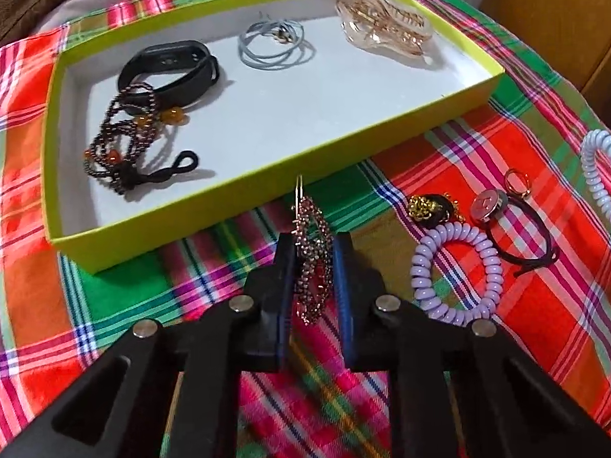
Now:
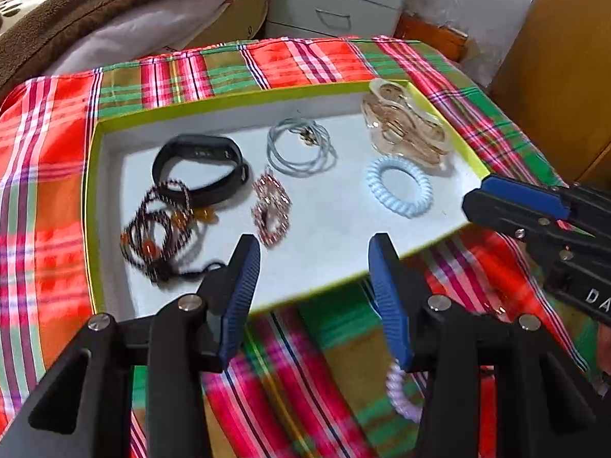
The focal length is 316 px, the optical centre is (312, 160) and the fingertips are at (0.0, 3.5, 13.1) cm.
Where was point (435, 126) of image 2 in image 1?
[414, 16]
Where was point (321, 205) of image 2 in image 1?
[300, 90]
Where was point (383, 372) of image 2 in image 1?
[403, 257]
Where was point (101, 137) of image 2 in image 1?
[66, 65]
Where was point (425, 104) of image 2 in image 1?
out of view
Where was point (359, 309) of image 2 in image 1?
[363, 196]
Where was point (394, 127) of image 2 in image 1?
[368, 17]
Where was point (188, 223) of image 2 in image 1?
[155, 123]
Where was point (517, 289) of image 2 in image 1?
[539, 172]
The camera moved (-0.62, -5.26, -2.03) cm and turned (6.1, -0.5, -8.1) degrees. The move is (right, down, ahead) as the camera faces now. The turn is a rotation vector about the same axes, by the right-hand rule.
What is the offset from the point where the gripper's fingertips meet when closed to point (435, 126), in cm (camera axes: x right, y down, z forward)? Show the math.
Same point in image 1: (414, 16)
Lens distortion: too large to triangulate
Estimated depth ≈ 25.3 cm
Right of the camera ≈ 10.5 cm
Down from the camera ≈ -2.9 cm
Offset = (right, down, depth) - fingertips = (10.5, -2.9, 25.3) - (0.0, 3.5, 13.1) = (10.5, -6.4, 12.2) cm
Between the fingers? no
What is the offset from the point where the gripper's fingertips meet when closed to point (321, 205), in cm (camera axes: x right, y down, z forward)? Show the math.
Same point in image 1: (300, 90)
Lens distortion: small
Corrected for the turn = (300, 90) rotated by (-6.1, 0.5, 8.1) degrees = (310, 124)
Shift in y = 124 - 205 = -81 px
Pixels from centre = 124 - 160 = -36 px
Depth = (focal length · move down - pixels from centre · move ahead) / shift = (316 · (-5.26) - (-36) · (-2.03)) / (-81) = (-1662.16 - 73.08) / (-81) = -1735.24 / (-81) = 21.4 cm
Right of the camera = (x - centre x) · depth / focal length = (321 - 312) · 21.4 / 316 = 0.6 cm
Down from the camera = (y - centre y) · depth / focal length = (205 - 160) · 21.4 / 316 = 3.0 cm
Offset = (right, down, depth) - fingertips = (0.6, 3.0, 21.4) - (0.0, 3.5, 13.1) = (0.6, -0.5, 8.3) cm
Between the fingers? no
